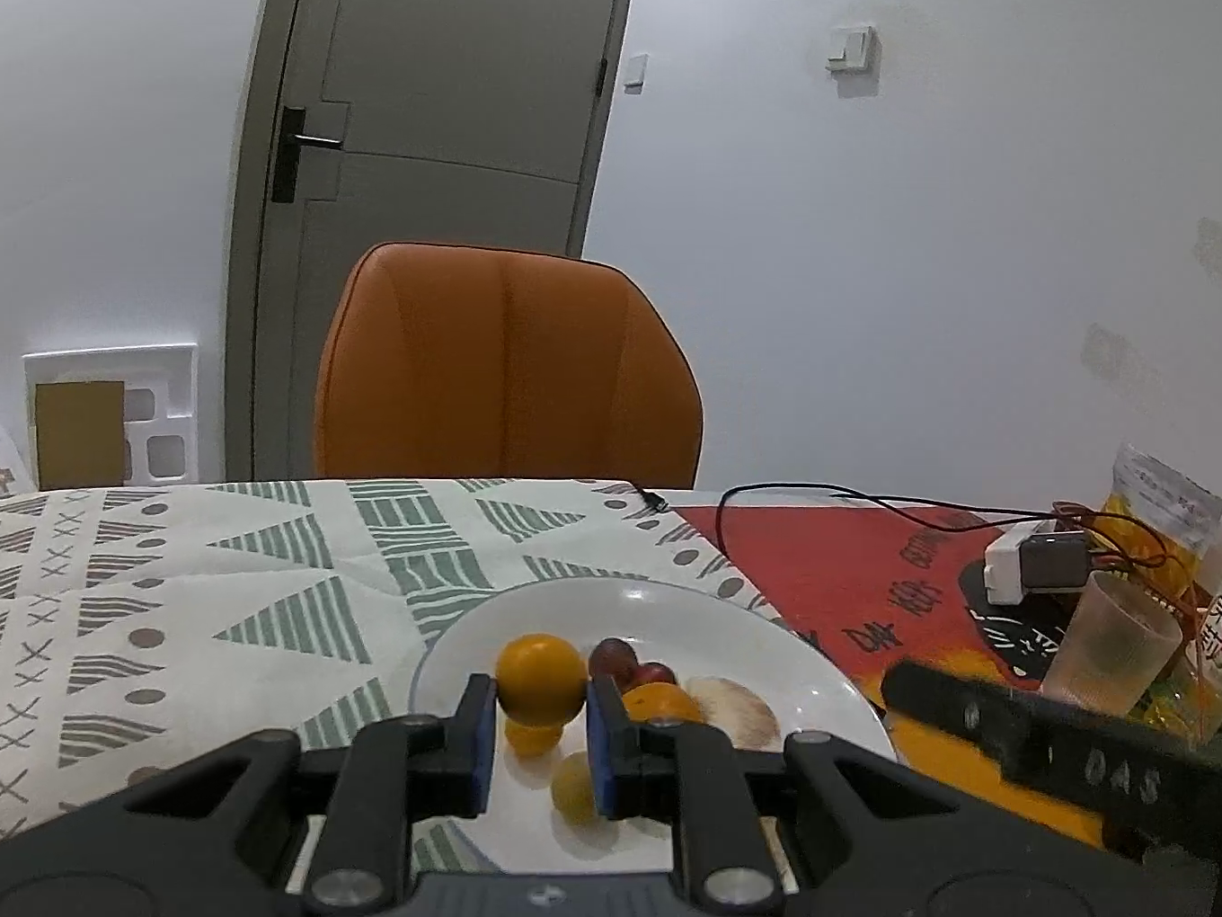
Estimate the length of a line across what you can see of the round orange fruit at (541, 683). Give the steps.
Actual size ≈ 2.1 cm
Edges: (538, 632), (545, 727)
Size in the image = sqrt((545 - 538)^2 + (727 - 632)^2) = 95 px
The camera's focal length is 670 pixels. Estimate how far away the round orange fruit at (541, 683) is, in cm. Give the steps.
Depth = focal length * actual size / size in the image = 670 * 2.1 / 95 = 14.8 cm
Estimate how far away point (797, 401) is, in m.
1.009
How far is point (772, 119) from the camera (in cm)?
95.8
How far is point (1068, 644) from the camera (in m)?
0.339
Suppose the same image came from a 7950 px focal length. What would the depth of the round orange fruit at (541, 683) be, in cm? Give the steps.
Depth = focal length * actual size / size in the image = 7950 * 2.1 / 95 = 175.7 cm
